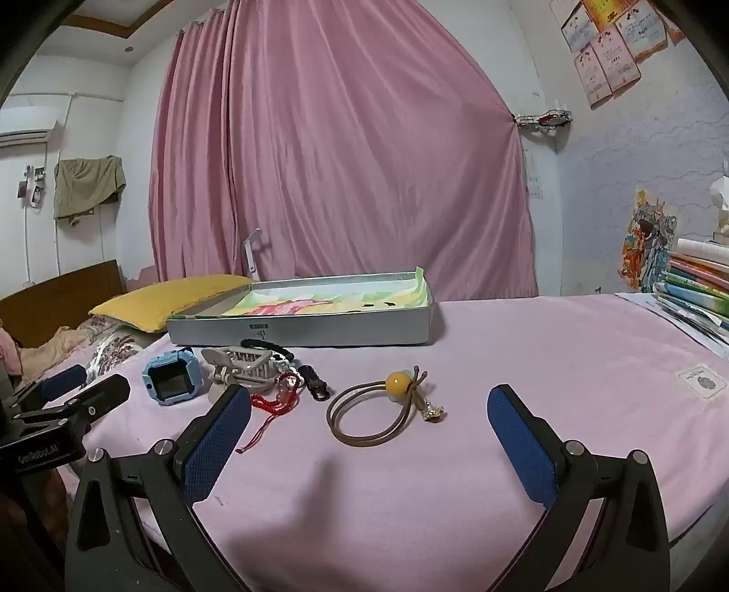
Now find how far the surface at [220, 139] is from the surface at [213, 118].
About 0.16 meters.
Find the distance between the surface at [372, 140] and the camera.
About 1.23 meters.
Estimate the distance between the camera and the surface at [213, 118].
About 1.26 meters.
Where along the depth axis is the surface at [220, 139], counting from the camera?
About 1.34 meters.
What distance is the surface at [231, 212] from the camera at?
About 1.45 meters.
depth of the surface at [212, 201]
About 1.46 meters.
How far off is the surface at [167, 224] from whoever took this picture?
About 1.58 meters.
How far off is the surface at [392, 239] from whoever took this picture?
About 1.38 meters.
